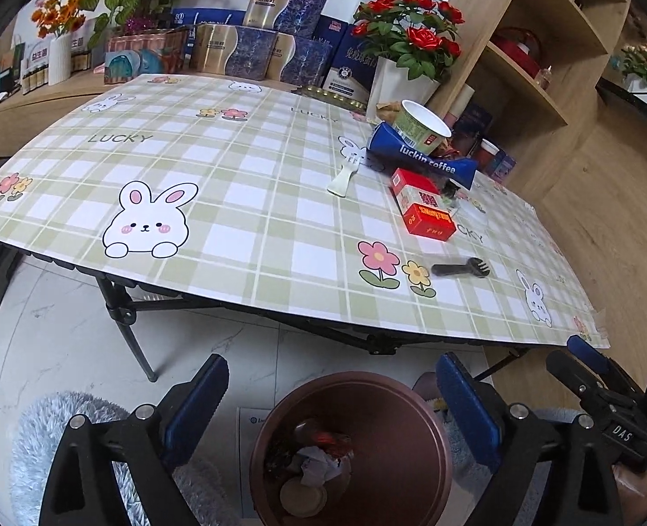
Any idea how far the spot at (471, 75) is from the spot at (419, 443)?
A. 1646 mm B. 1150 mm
B
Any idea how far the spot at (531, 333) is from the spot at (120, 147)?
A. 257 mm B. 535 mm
B
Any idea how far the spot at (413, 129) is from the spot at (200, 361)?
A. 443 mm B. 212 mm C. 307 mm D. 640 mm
D
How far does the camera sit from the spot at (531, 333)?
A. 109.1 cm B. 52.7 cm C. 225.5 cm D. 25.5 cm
D
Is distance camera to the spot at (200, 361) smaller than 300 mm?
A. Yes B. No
B
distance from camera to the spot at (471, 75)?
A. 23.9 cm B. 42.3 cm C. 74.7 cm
C
